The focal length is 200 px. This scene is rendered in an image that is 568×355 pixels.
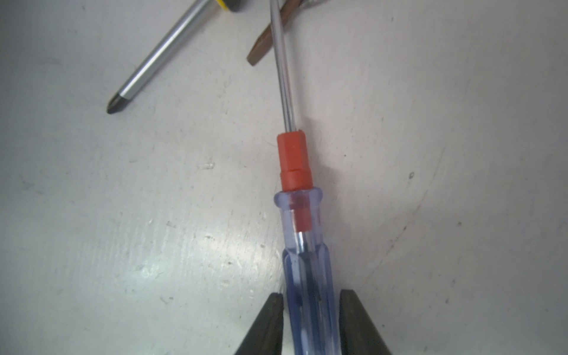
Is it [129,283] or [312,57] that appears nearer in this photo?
[312,57]

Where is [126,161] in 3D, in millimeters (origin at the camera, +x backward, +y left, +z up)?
(-104, 91, 12)

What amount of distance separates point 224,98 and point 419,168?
94 mm

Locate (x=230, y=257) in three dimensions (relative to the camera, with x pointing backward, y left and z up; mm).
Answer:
(-102, 34, -35)

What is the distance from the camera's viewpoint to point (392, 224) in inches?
3.57

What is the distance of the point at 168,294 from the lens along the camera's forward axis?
107 mm

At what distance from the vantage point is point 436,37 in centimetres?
8.3

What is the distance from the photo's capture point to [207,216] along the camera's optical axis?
0.10m

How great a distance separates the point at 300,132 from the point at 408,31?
6.2cm

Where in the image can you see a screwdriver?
(307,261)

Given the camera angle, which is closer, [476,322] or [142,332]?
[476,322]

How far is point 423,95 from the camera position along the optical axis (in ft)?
0.28

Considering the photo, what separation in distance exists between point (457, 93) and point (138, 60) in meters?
0.15

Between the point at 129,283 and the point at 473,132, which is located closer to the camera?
the point at 473,132

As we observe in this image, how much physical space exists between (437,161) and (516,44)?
52mm

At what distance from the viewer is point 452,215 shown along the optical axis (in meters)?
0.09

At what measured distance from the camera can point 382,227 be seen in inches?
3.60

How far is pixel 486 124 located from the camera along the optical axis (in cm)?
8.3
